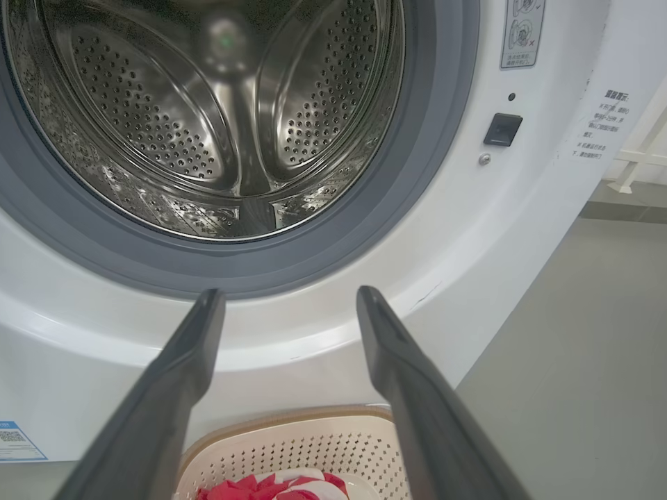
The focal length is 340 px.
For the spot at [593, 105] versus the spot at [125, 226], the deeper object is the spot at [125, 226].
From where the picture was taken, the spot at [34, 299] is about 249 millimeters away.
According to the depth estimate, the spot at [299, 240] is 328 millimeters from the camera.
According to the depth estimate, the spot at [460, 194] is 289 millimeters from the camera.
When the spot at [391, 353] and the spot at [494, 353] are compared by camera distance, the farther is the spot at [494, 353].
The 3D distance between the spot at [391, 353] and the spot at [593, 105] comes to 263 millimeters.
